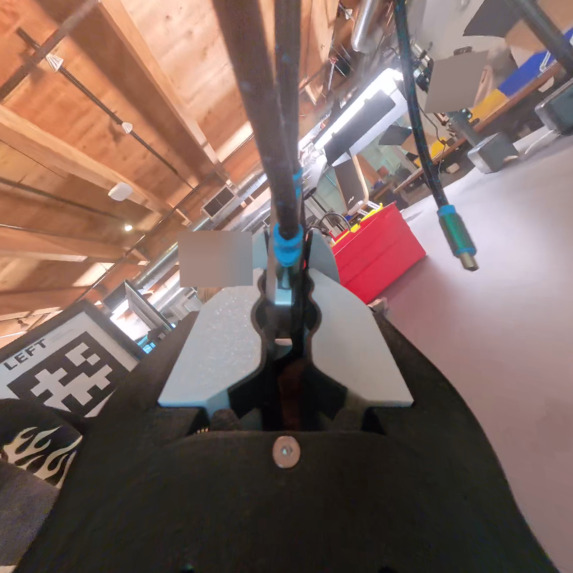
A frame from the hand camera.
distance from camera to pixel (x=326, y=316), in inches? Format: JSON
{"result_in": 3.6}

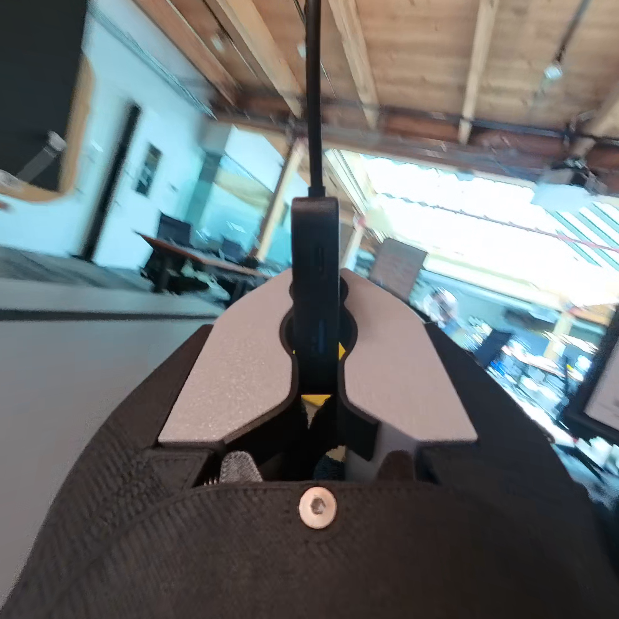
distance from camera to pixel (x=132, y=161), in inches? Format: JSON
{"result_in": 178.9}

